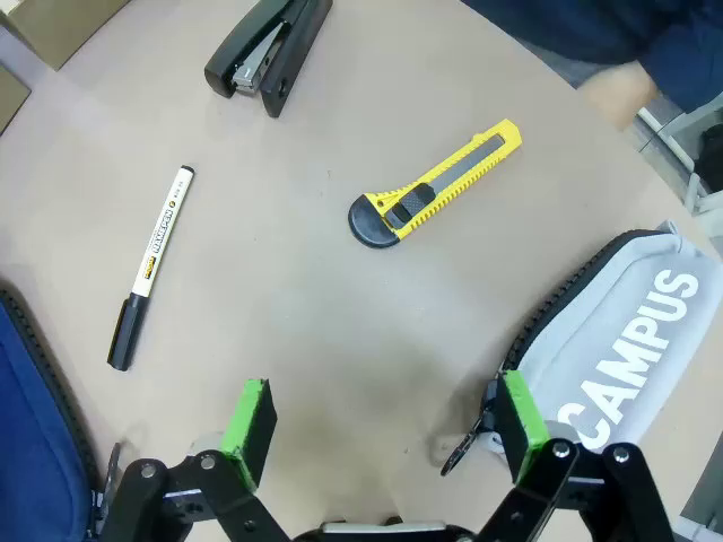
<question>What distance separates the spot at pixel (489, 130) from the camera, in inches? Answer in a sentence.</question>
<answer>The estimated depth of the spot at pixel (489, 130) from the camera is 11.1 inches.</answer>
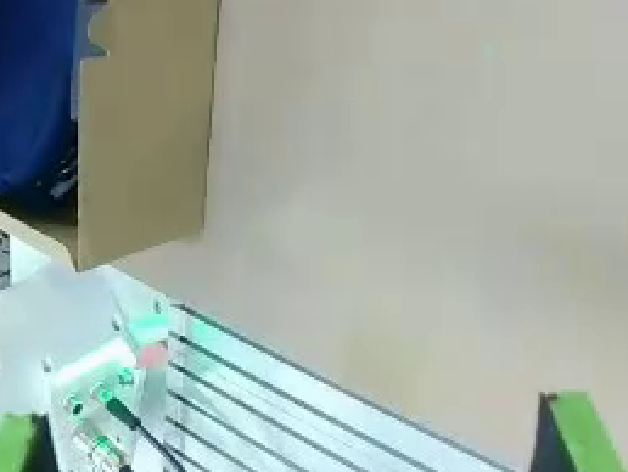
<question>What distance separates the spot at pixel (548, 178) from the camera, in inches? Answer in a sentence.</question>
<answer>The estimated depth of the spot at pixel (548, 178) from the camera is 13.7 inches.</answer>
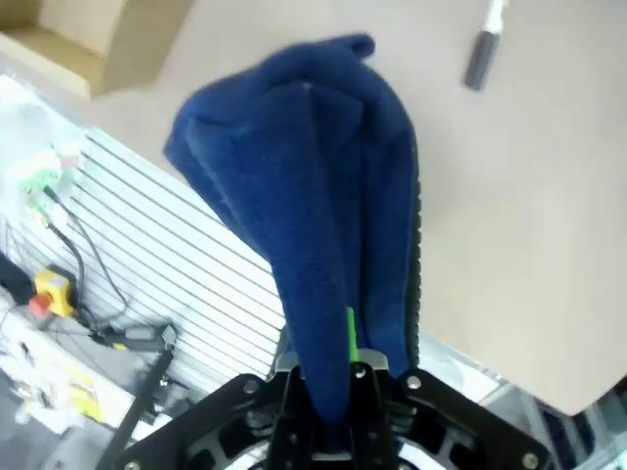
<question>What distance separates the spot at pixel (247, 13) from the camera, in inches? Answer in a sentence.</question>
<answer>The estimated depth of the spot at pixel (247, 13) from the camera is 9.0 inches.</answer>
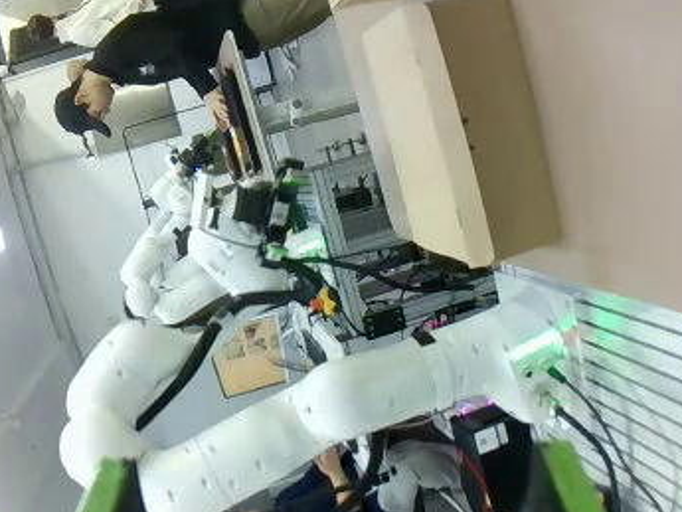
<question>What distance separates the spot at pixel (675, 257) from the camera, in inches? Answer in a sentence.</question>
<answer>The estimated depth of the spot at pixel (675, 257) from the camera is 19.3 inches.</answer>
